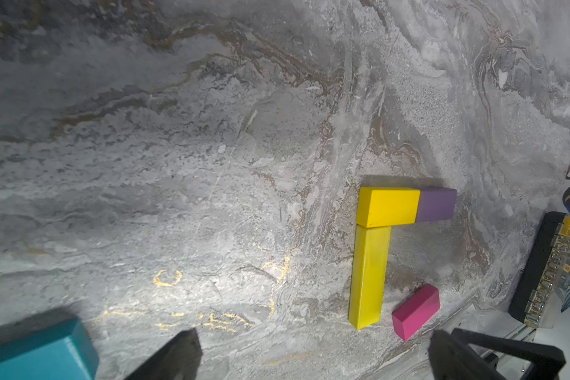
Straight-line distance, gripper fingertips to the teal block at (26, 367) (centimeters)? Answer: 13.0
